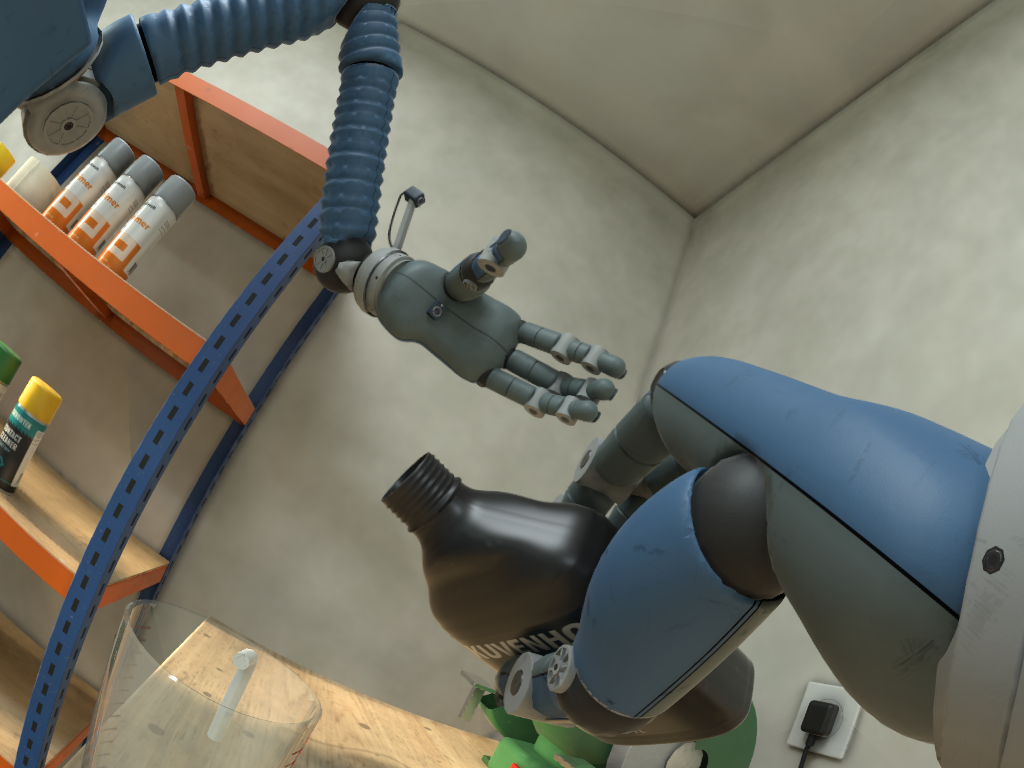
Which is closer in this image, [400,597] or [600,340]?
[400,597]

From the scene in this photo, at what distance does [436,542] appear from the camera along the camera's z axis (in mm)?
209

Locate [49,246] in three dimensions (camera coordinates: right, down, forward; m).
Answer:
(-0.705, -0.210, 0.485)

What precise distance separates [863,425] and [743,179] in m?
1.64

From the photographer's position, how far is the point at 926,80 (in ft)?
2.29

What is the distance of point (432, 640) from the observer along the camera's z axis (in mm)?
951

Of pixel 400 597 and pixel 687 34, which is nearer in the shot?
pixel 400 597

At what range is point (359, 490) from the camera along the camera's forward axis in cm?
98.0

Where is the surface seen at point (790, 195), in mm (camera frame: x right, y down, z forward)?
(748, -506, 1097)

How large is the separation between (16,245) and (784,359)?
1795 mm

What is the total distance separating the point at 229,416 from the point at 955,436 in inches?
42.57

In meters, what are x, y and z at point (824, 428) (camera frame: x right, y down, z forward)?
(0.067, 0.009, 0.089)

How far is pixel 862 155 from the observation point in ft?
2.82

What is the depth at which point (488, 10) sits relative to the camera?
123.5 centimetres

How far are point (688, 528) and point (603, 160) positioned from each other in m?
1.66

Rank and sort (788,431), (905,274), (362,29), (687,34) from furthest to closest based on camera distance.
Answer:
(687,34)
(905,274)
(362,29)
(788,431)

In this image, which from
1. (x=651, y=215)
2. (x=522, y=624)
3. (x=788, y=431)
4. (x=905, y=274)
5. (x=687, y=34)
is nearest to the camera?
(x=788, y=431)

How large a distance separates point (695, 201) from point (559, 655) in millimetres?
1733

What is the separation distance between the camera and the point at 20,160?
29.97 inches

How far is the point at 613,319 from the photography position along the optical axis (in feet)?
4.45

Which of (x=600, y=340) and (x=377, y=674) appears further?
(x=600, y=340)

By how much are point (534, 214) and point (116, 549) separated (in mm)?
1268

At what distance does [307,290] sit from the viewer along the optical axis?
103.9 cm
